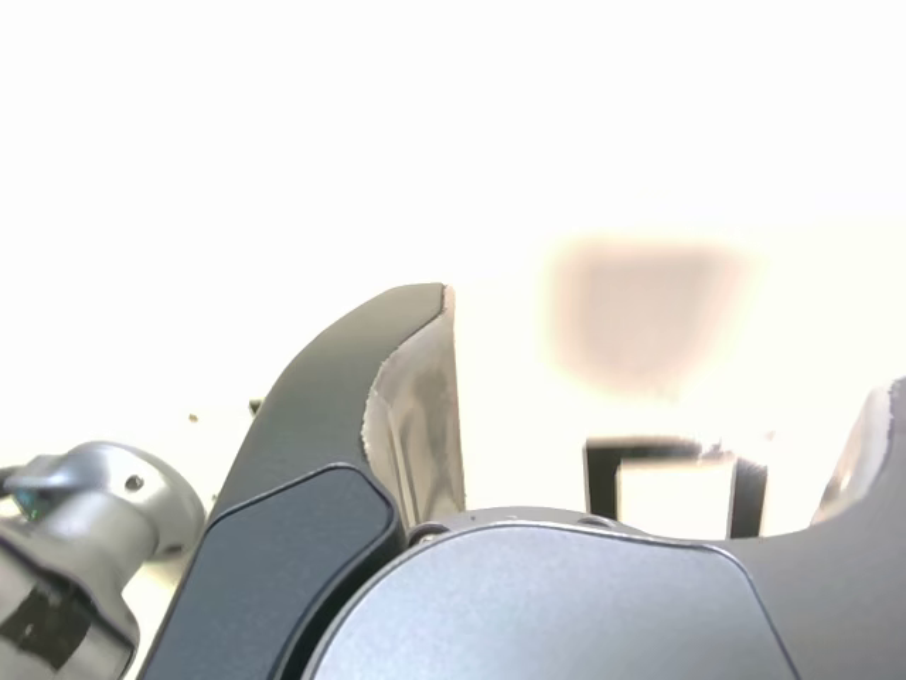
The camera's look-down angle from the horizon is 61°.
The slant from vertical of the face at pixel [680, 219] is 90°.
